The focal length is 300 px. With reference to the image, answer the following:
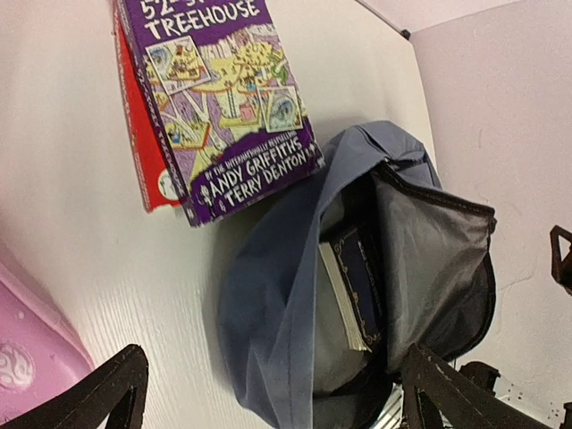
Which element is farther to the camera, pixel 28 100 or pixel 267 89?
pixel 267 89

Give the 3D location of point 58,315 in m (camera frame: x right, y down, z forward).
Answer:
(-0.147, 0.071, 0.158)

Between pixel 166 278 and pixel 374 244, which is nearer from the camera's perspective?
pixel 166 278

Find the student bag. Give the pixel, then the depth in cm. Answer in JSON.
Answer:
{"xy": [268, 304], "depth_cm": 22.1}

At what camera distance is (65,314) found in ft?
0.53

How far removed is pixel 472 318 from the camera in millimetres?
304

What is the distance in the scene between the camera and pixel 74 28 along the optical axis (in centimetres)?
16.8

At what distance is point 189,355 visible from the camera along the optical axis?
220 mm

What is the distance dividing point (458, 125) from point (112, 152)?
2.265ft

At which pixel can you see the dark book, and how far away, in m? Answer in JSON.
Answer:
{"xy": [357, 285], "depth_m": 0.321}

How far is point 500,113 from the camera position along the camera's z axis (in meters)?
0.53

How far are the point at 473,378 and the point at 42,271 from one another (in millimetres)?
642

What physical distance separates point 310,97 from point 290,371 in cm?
28.7

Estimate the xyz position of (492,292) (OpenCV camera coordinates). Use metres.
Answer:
(0.269, 0.105, 0.307)

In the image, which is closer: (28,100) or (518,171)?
(28,100)

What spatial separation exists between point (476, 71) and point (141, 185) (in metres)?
0.72

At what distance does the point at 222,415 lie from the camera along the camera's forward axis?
0.23m

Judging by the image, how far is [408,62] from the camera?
0.58 m

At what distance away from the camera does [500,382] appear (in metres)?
0.40
